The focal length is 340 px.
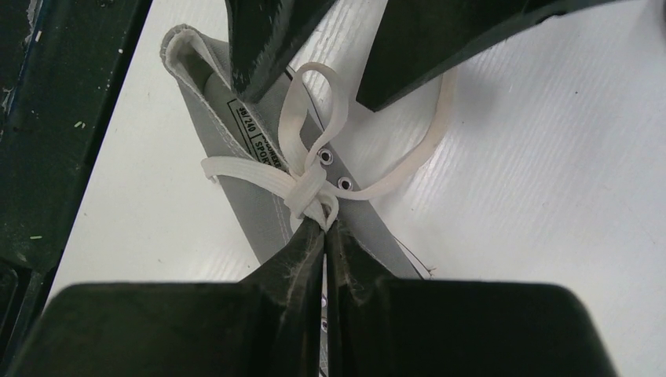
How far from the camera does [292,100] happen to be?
5.66 inches

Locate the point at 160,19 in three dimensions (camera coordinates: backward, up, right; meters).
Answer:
(-0.217, 0.109, -0.110)

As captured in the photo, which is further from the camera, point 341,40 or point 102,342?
point 341,40

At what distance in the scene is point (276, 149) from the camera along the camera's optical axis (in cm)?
15.3

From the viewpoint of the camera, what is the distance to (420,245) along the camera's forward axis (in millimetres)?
210

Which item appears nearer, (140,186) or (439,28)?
(439,28)

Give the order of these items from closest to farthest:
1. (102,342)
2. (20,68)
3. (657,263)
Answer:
(102,342) → (657,263) → (20,68)

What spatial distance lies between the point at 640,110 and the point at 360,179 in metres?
0.16

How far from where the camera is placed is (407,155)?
206 mm

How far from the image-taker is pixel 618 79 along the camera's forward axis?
0.613 ft

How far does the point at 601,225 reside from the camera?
19.5 centimetres

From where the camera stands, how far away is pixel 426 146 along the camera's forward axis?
20.3 cm

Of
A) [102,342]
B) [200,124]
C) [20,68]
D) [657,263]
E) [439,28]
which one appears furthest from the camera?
[20,68]

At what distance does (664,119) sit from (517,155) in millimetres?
78

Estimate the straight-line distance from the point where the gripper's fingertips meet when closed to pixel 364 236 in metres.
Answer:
0.03

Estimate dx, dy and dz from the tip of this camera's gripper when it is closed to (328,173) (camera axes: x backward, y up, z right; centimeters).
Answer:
(-2.1, 2.5, 0.2)

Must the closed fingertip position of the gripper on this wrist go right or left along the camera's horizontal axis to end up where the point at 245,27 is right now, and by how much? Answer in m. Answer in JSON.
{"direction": "left", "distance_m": 0.024}

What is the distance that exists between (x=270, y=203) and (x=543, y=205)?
0.16m

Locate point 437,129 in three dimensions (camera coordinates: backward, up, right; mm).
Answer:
(-202, 34, 64)

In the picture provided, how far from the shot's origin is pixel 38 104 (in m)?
0.23

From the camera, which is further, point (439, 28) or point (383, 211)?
point (383, 211)

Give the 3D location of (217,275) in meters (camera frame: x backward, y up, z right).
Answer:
(-0.230, -0.060, -0.076)

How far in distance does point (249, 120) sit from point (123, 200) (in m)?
0.14

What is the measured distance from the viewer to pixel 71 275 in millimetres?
245

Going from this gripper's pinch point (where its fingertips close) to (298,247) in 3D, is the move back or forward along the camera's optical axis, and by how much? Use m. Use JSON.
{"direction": "back", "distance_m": 0.039}

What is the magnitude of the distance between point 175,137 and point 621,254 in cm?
28.4

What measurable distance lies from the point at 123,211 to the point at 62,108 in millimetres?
82
